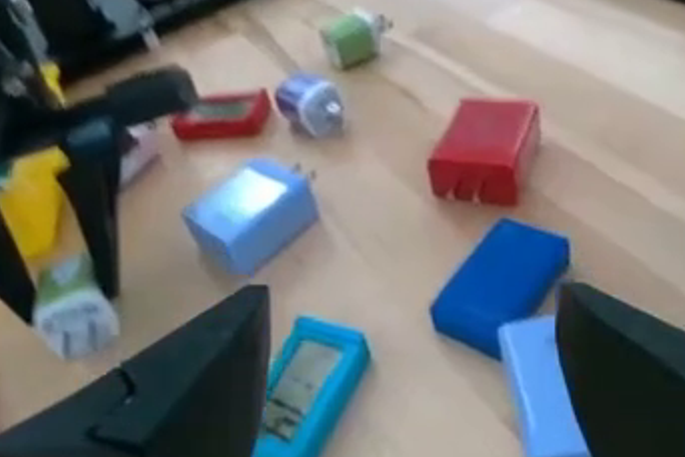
> Suppose the right side of the image were blacked out. Would the blue block at <493, 293> be hidden?
yes
> If you push the blue block at <493, 293> sideways from its right side, as seen from the camera, does it move away from the gripper or toward the gripper?
toward the gripper
